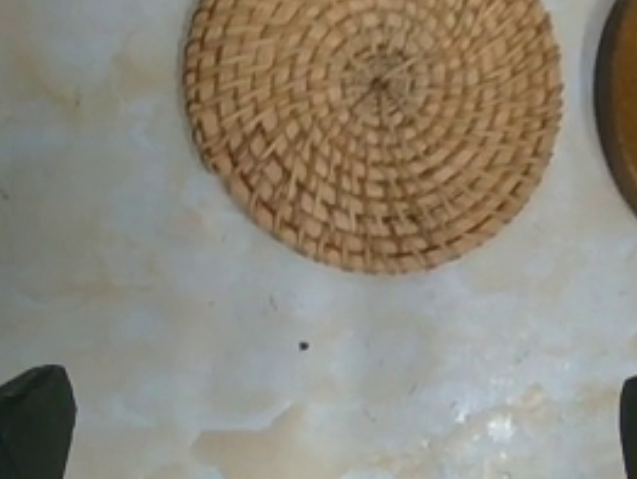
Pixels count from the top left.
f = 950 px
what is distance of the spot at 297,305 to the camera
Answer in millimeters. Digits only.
258
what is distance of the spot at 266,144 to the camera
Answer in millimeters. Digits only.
254
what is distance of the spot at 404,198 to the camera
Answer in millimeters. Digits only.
261
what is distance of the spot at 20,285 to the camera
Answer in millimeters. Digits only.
244
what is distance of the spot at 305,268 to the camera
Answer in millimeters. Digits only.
259
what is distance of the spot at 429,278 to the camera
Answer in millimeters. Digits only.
266
